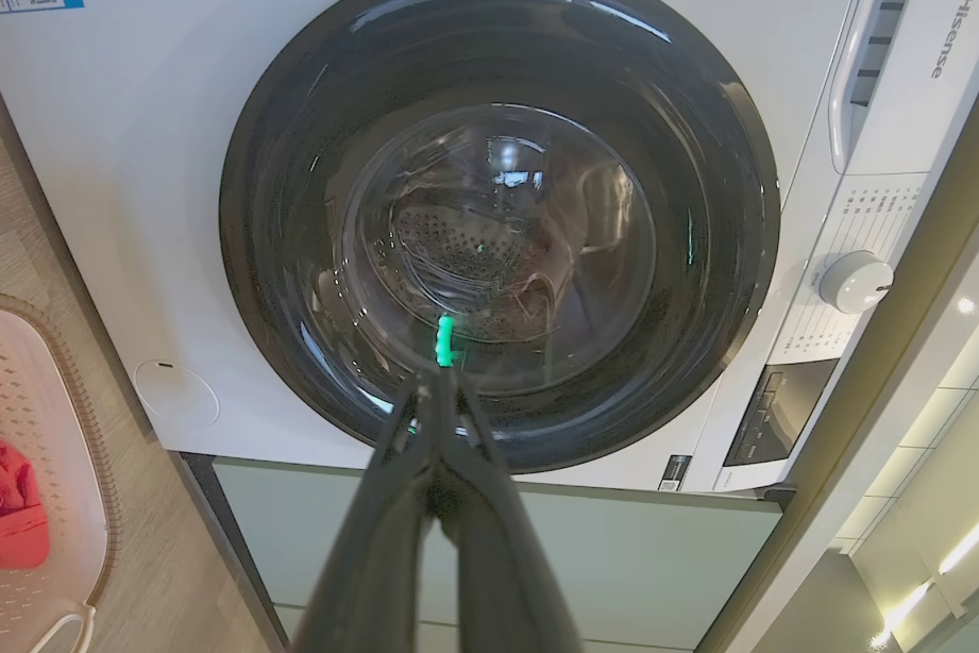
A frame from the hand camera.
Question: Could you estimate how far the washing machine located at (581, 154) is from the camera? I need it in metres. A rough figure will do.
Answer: 0.42 m.

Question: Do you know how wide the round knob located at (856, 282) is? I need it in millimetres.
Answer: 49 mm.

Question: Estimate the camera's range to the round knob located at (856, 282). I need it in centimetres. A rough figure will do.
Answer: 42 cm.

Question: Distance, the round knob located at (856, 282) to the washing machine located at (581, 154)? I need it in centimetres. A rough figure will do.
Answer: 25 cm.

